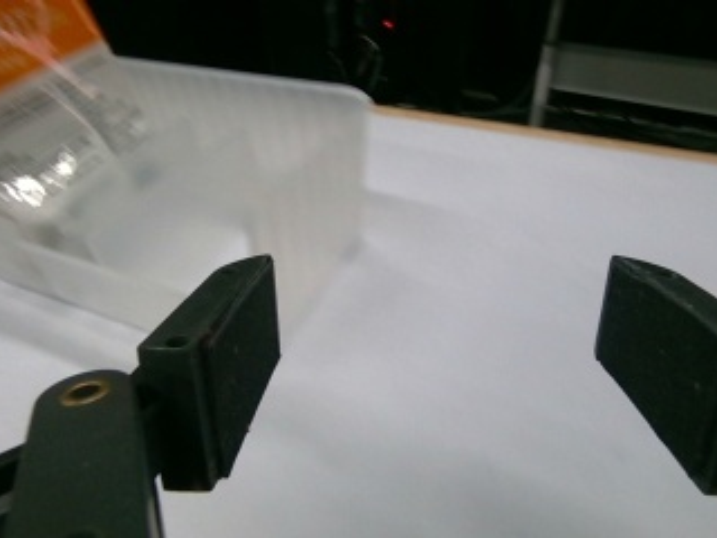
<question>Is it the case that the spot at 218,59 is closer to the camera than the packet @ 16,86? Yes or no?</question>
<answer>No</answer>
